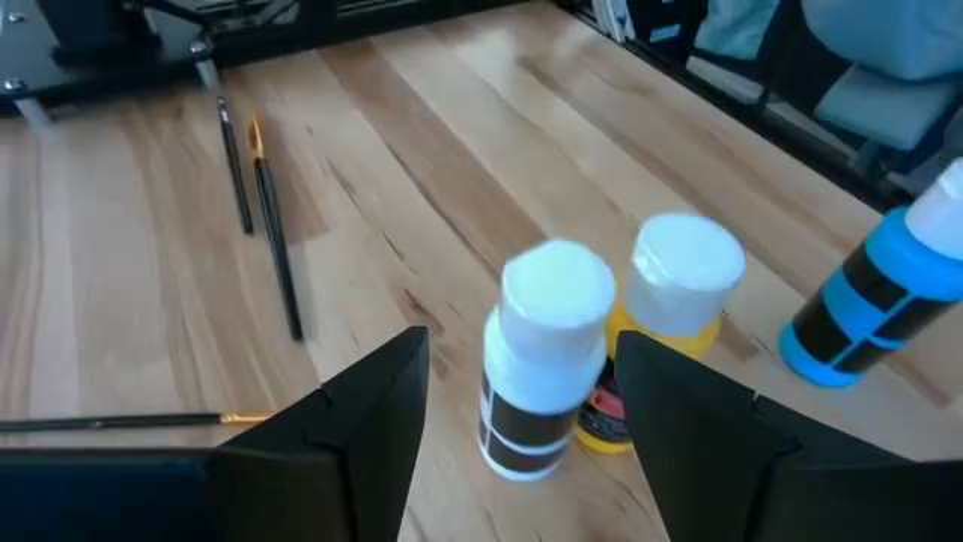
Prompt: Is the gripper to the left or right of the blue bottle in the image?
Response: Left

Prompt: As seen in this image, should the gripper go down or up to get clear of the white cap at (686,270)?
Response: Down

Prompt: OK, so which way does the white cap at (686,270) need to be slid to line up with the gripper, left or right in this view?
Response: Left

